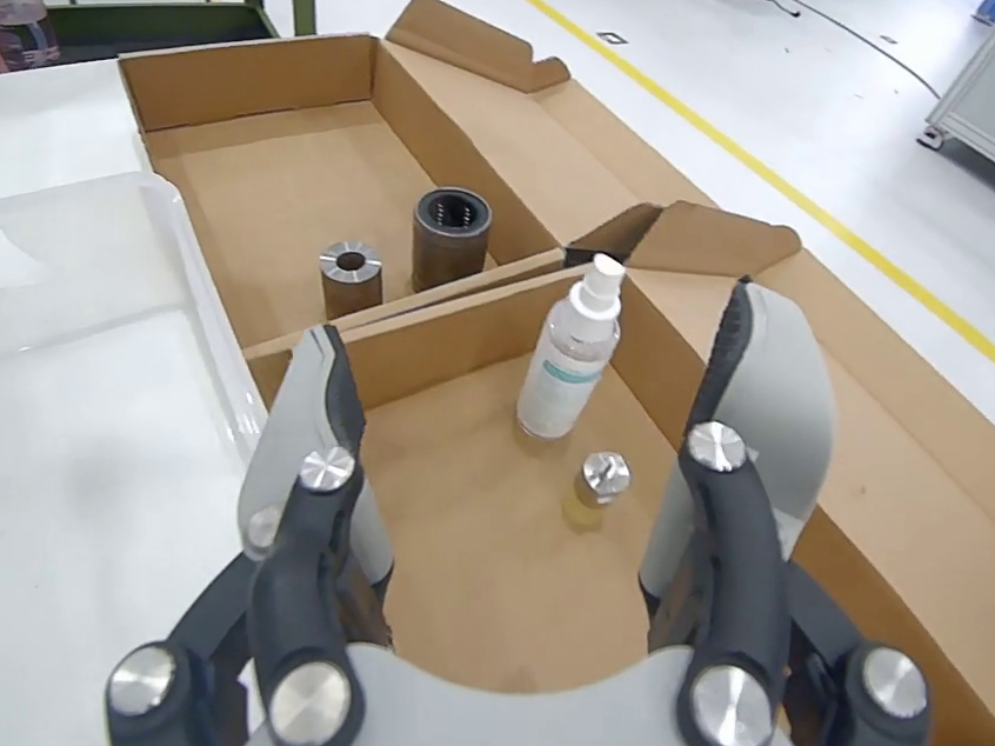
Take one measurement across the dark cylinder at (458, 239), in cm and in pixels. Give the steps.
Actual size ≈ 4.8 cm
Edge pixels: (412, 238), (488, 241)
Size in the image = √((488 − 412)² + (241 − 238)²) = 76 px
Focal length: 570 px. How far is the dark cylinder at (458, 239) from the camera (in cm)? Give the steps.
Distance from the camera = focal length × actual size ÷ size in the image = 570 × 4.8 ÷ 76 = 36.0 cm
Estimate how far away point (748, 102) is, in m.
2.355
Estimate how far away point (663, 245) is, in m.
0.395
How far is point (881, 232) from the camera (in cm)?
187.8
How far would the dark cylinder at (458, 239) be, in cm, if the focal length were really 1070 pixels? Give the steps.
Distance from the camera = focal length × actual size ÷ size in the image = 1070 × 4.8 ÷ 76 = 67.6 cm
